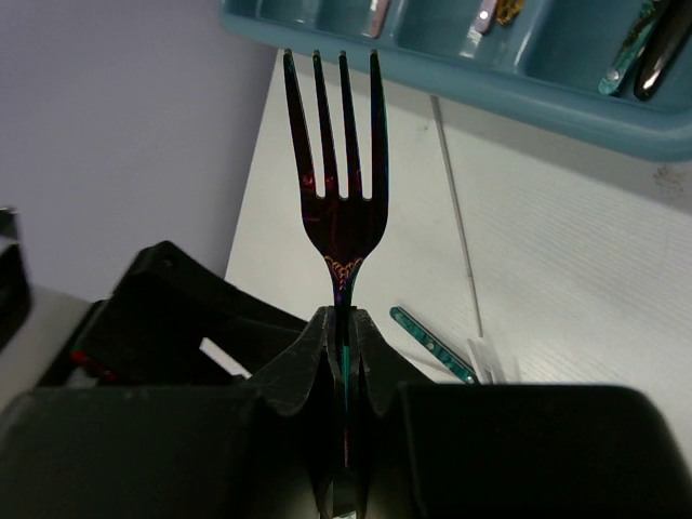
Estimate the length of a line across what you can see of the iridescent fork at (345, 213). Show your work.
True size ≈ 2.7 cm
Edge pixels: (303, 218), (387, 209)
Size in the image = √((387 − 303)² + (218 − 209)²) = 84 px
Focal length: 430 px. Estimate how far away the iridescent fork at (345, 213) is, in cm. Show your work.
Depth = focal length × true size / size in the image = 430 × 2.7 / 84 = 13.8 cm
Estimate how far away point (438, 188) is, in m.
0.380
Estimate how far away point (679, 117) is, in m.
0.177
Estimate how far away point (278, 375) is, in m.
0.086
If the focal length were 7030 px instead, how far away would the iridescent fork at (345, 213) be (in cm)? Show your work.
Depth = focal length × true size / size in the image = 7030 × 2.7 / 84 = 226.0 cm
